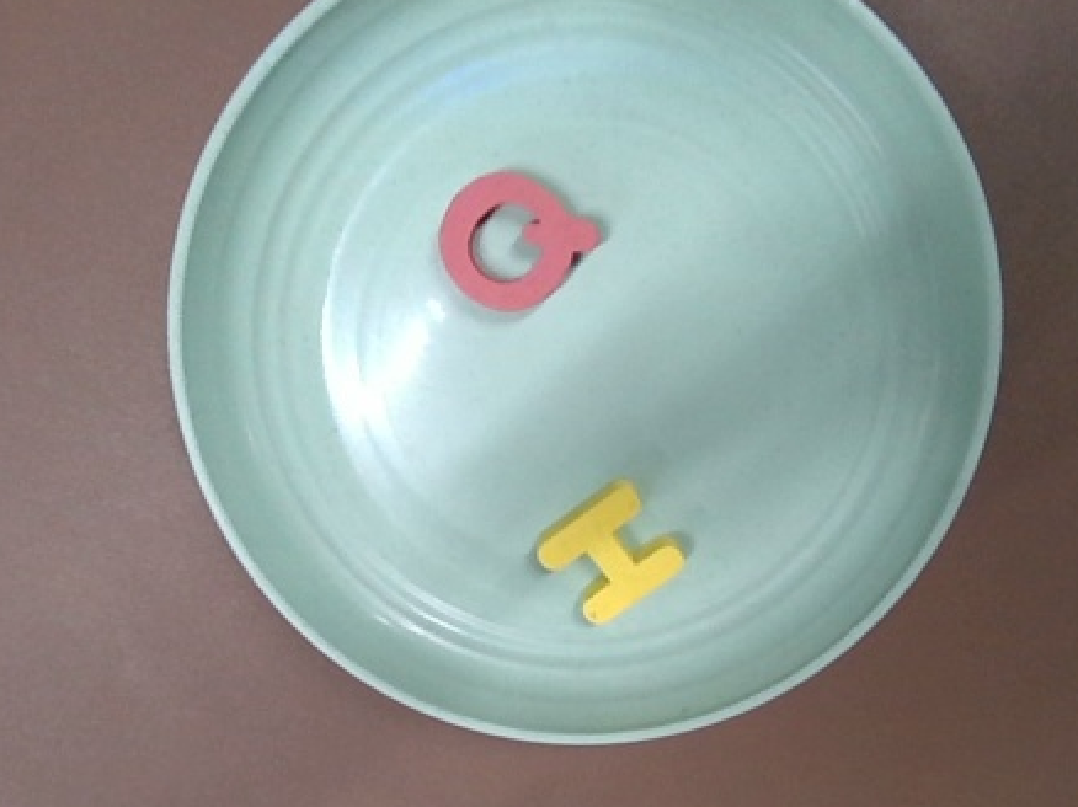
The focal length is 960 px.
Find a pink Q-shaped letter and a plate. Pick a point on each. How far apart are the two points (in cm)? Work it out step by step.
Pink Q-shaped letter: pixel (559, 232), depth ~ 23.4 cm
Plate: pixel (756, 367), depth ~ 25.0 cm
Difference across the image ~ 6.0 cm
Depth difference = 25.0 - 23.4 = 1.6 cm
Straight-line distance = sqrt(difference across the image**2 + depth difference**2) = sqrt(6.0**2 + 1.6**2) = 6.2 cm
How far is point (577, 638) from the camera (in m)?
0.271
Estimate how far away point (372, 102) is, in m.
0.227
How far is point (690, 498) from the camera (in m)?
0.261
